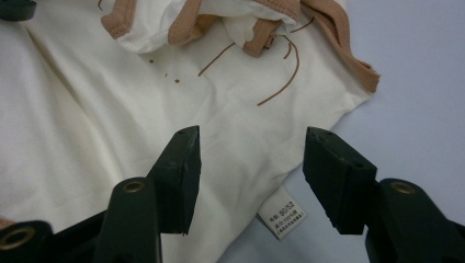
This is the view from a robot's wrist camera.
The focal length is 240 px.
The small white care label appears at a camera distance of thirteen centimetres.
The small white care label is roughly two centimetres across.
